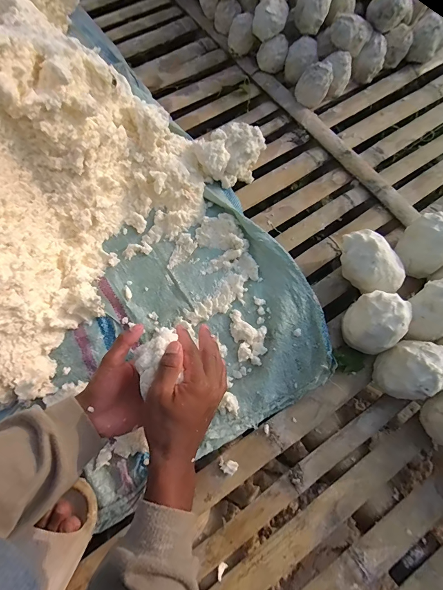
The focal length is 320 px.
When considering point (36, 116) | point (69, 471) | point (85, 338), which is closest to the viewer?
point (69, 471)

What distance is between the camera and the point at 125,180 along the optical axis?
58.0cm

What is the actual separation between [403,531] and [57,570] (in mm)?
463

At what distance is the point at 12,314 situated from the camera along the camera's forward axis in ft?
1.492

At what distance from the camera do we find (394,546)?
452 mm

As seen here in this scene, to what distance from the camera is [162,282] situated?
1.858 ft

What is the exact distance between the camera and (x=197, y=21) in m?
0.787

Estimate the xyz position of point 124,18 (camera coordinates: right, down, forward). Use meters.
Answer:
(-0.253, -0.720, 0.801)

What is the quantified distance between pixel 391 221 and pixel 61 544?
29.12 inches

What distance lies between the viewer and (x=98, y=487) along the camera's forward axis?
1.521 feet

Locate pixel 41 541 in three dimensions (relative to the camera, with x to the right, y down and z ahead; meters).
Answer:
(-0.233, 0.318, 0.414)

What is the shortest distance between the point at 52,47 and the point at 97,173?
174 mm

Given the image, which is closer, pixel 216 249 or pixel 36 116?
pixel 36 116

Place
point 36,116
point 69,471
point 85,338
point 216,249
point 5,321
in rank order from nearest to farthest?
1. point 69,471
2. point 36,116
3. point 5,321
4. point 85,338
5. point 216,249

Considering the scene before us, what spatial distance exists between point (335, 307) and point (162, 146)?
429mm

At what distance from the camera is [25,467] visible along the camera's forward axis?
0.321 m

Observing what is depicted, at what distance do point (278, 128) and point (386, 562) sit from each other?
0.773 meters

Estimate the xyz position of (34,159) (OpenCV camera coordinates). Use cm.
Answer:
(-28.3, -20.5, 46.7)

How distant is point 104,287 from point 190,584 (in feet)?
1.378

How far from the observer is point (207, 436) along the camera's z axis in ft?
1.564

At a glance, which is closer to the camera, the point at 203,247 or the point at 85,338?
the point at 85,338

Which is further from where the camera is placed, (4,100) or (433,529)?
(433,529)

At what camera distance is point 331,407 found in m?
0.507
